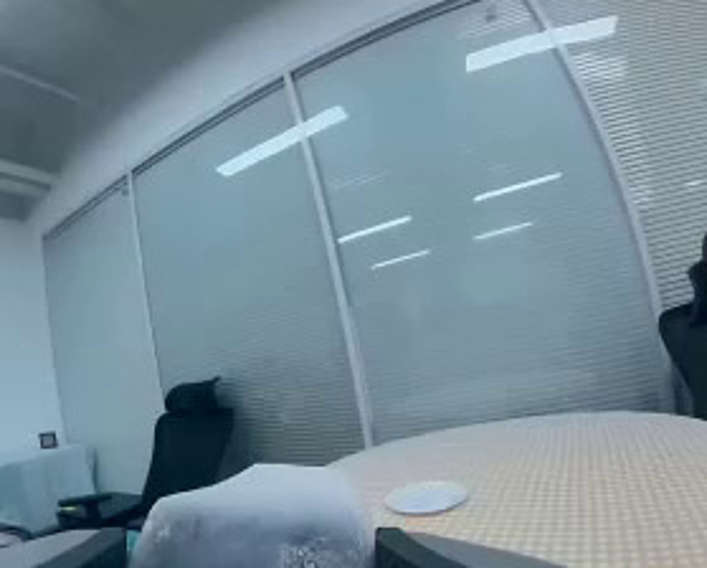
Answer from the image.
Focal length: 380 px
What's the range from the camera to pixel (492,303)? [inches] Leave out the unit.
53.8

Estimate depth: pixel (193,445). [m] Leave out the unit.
1.409

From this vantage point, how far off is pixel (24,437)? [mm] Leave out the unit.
1758

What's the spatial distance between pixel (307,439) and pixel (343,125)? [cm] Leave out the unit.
132.6

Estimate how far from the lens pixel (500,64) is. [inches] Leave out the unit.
56.8

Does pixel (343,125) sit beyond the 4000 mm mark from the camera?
No

